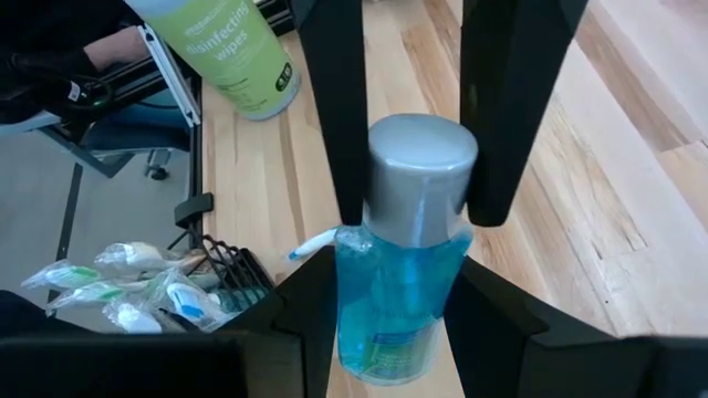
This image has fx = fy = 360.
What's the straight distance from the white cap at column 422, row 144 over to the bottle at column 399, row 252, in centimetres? 2.3 centimetres
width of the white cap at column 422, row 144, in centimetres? 1.8 centimetres
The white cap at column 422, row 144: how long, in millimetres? 27 millimetres
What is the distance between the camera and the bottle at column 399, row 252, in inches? 3.0 inches
